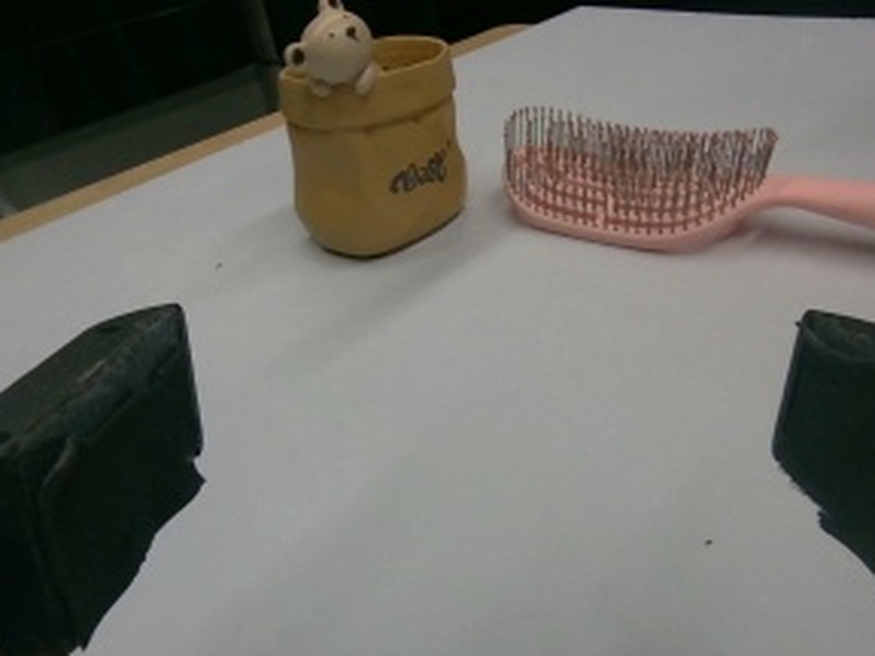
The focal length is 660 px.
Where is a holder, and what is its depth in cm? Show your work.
Pixel: (378, 144)
Edges: (290, 136), (453, 116)
Size in pixels = √((453 - 290)² + (136 - 116)²) = 164 px
Real size ≈ 7.2 cm
Distance = focal length × real size / size in pixels = 660 × 7.2 / 164 = 29.0 cm
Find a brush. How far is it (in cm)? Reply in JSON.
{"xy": [645, 180], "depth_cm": 29.1}
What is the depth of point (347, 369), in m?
0.244
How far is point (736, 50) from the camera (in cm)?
48.8
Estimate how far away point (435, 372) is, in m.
0.236
